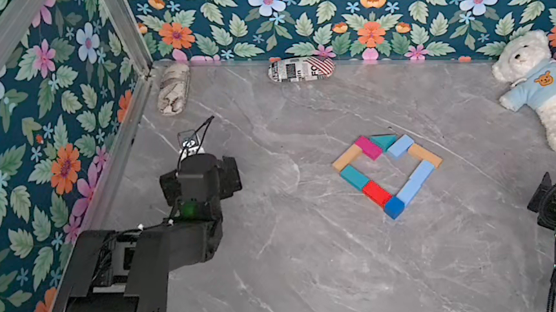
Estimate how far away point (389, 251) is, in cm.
91.3
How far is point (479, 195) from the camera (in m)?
0.987
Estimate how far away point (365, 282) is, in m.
0.878
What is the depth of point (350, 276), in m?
0.884
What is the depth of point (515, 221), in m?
0.949
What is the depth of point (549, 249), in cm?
91.2
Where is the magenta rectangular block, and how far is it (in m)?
(369, 148), 1.050 m
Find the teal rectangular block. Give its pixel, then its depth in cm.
(351, 173), 101.7 cm
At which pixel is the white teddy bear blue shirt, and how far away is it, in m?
(544, 80), 1.072 m
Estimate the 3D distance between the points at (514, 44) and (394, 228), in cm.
54.2
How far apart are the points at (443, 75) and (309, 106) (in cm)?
35.4
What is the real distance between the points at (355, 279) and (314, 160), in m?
0.275
